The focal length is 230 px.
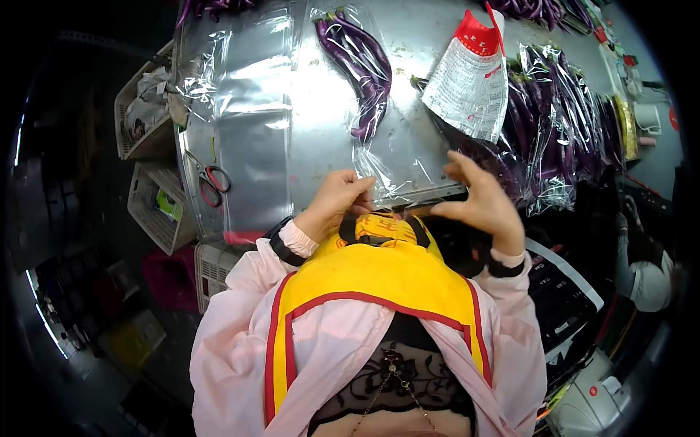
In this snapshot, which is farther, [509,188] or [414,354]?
[509,188]

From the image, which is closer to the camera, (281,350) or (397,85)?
(281,350)

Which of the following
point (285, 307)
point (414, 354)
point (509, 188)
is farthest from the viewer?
point (509, 188)

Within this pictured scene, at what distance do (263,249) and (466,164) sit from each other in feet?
1.106

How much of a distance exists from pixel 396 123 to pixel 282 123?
261 millimetres

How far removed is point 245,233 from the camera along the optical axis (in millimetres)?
524

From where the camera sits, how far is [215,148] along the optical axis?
0.485 m

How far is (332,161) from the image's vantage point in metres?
0.494

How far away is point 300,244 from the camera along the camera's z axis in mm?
345

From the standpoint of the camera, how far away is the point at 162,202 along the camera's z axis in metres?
1.491

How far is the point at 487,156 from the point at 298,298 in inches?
17.70

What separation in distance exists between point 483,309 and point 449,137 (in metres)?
0.392

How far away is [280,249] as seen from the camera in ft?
1.117

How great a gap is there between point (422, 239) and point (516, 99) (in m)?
0.400

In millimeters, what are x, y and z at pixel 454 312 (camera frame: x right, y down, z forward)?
(105, 94, 193)

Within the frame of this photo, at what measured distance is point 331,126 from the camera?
47.7 centimetres

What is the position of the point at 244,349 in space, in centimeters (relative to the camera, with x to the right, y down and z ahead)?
(-9.7, 12.2, 16.5)

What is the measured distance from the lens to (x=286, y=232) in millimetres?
344

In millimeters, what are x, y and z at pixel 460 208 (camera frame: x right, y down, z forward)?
(155, -14, 288)

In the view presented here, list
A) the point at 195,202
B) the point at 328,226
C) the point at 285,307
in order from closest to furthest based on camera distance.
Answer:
the point at 285,307, the point at 328,226, the point at 195,202

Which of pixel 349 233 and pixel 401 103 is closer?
pixel 349 233

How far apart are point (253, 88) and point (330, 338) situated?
539 millimetres

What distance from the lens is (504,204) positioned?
0.252 metres
